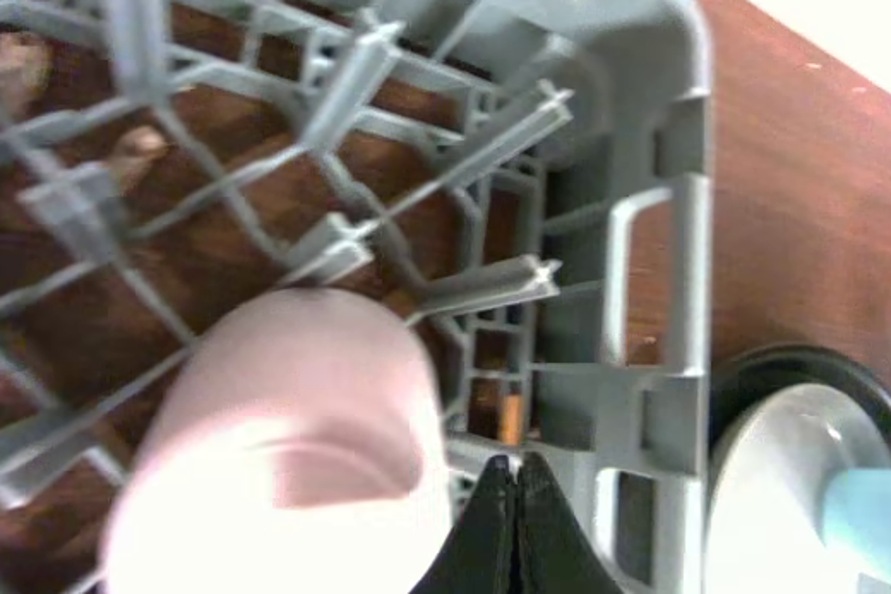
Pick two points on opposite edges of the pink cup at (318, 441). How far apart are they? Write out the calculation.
Real span: about 6.0 cm
Edge pixels: (144, 441), (441, 441)
Span in the image = 441 - 144 = 297 px
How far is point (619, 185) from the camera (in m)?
0.213
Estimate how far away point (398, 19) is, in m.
0.217
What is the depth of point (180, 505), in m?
0.091
